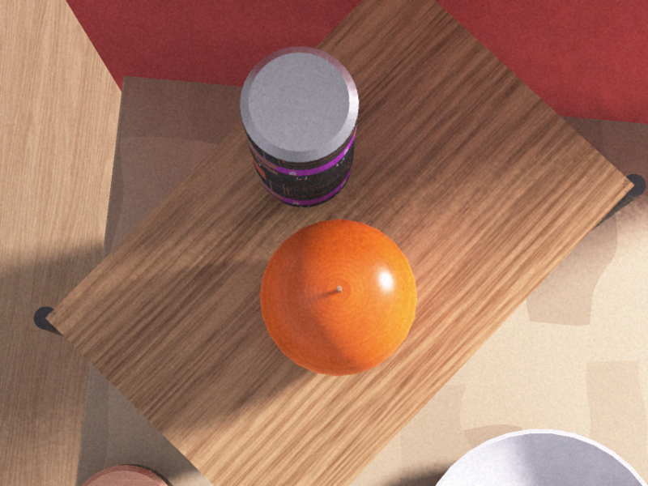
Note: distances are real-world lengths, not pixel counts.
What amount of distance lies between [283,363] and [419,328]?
2.94 inches

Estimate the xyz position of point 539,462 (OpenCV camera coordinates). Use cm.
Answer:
(16.5, 16.9, 103.5)

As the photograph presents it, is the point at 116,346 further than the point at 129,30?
No

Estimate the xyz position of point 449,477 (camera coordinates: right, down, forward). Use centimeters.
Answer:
(9.3, 17.5, 100.7)

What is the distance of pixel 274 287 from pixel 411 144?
126mm

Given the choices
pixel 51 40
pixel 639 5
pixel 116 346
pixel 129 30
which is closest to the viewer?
pixel 116 346

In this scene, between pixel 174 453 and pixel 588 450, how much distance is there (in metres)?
0.318

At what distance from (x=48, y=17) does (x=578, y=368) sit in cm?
124.7

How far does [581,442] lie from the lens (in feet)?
3.317

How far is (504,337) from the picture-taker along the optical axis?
106.4cm

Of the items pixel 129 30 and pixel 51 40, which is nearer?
pixel 129 30

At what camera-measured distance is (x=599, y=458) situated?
1.017 metres

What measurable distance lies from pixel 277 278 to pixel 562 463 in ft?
1.476

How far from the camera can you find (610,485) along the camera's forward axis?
102.6 cm

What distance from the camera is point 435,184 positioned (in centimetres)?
73.0

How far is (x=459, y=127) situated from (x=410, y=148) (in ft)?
0.096

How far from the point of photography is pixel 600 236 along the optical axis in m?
1.074

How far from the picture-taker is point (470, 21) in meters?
0.864

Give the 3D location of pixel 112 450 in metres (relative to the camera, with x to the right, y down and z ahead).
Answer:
(-0.164, 0.162, 1.052)

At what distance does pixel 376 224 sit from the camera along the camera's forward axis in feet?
2.386

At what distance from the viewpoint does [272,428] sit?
0.713m

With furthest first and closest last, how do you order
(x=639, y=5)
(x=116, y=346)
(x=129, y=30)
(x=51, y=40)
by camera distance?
(x=51, y=40)
(x=129, y=30)
(x=639, y=5)
(x=116, y=346)
